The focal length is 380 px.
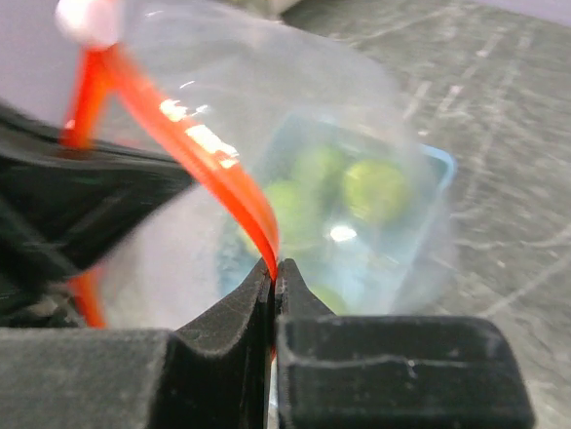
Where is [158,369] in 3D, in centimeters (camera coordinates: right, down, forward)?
(-1.1, 1.3, 3.2)

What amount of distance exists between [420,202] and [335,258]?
11.7 cm

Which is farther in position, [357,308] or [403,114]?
[403,114]

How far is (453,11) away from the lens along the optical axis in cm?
58.1

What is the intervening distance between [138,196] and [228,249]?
0.32 metres

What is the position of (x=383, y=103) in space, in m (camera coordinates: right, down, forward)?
(0.138, -0.156, 0.539)

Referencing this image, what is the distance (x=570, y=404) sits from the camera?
1.135 ft

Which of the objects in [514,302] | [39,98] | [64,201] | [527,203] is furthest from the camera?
[39,98]

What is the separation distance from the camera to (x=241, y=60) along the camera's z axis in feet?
2.09

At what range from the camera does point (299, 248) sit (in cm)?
46.3

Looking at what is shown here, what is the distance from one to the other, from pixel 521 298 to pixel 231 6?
2.157 ft

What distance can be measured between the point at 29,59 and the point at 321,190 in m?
0.50

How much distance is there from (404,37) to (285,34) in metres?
0.19

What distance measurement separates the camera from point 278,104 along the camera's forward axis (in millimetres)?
573

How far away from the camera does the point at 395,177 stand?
44.2 cm

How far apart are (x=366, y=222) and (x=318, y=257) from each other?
71mm

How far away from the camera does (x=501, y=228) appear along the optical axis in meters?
0.43

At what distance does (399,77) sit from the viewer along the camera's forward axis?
1.818 ft

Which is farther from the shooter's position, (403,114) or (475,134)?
(403,114)

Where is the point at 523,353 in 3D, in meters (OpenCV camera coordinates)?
(0.237, 0.138, 0.372)

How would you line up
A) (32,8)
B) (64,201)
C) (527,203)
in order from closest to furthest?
(64,201) → (527,203) → (32,8)

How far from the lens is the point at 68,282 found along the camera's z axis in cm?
19.7

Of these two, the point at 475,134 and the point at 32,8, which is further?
the point at 32,8
